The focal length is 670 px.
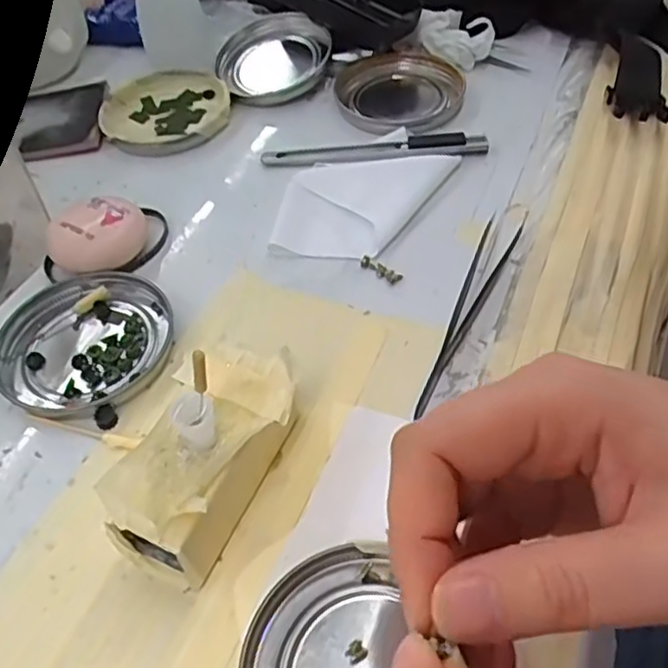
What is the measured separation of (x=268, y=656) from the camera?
21.5cm

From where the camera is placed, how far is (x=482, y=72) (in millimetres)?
429

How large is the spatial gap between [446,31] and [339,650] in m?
0.376

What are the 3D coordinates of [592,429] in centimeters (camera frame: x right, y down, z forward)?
(6.1, 2.3, 15.8)

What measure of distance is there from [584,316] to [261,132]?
21.8 centimetres

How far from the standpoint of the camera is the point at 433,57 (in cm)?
42.8

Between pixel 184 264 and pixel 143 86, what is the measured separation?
0.556ft

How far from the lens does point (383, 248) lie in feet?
1.077

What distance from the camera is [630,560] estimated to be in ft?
0.473

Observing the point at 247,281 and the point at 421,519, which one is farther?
the point at 247,281

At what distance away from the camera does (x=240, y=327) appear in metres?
0.308

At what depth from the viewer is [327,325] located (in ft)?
1.007

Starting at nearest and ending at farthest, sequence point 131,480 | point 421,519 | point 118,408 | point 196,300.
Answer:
point 421,519, point 131,480, point 118,408, point 196,300

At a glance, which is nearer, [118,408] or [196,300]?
[118,408]

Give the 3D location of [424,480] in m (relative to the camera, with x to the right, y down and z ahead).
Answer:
(0.021, 0.034, 0.155)

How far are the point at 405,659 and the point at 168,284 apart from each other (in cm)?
23.2

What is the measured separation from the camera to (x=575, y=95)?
40.2 centimetres

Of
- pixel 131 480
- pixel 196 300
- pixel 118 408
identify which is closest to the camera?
pixel 131 480

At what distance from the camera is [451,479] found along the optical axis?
0.507 feet

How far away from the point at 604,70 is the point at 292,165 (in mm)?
203

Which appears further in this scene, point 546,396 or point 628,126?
point 628,126

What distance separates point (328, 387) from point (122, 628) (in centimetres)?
11.8

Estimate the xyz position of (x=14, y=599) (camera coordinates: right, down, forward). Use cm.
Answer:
(-11.3, 9.4, 23.6)
